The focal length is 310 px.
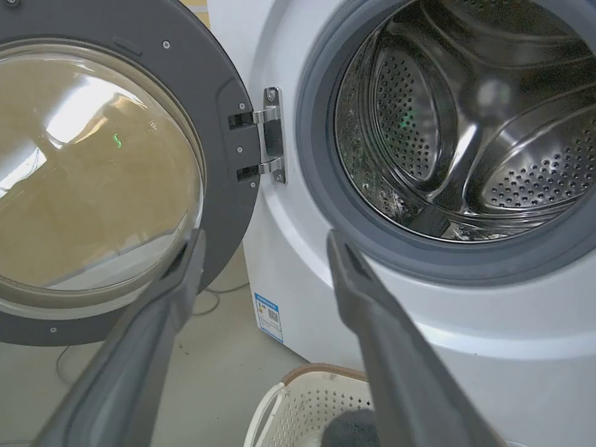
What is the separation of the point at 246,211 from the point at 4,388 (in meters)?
0.732

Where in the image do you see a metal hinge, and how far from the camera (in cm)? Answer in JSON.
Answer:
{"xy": [270, 133], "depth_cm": 43.8}

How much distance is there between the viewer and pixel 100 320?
0.388 m

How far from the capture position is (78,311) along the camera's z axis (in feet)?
1.153

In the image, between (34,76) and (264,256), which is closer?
(34,76)

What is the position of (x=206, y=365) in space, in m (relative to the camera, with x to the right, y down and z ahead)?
(-0.204, 0.318, 0.658)

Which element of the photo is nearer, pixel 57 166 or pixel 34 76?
pixel 34 76

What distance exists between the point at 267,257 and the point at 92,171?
325 mm

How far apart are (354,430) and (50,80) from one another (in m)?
0.571

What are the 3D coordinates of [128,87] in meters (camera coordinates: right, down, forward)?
(-0.181, -0.147, 0.304)

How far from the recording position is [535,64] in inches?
21.12

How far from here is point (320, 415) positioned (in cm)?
50.5

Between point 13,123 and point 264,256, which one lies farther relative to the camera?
point 264,256

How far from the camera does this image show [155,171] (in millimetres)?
347

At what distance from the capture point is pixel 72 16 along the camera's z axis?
0.262 meters

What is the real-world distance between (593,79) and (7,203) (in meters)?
0.827

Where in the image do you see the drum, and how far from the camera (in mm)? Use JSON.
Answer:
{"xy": [485, 125], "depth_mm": 616}

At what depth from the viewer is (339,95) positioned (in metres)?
0.409

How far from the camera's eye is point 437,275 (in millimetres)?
386
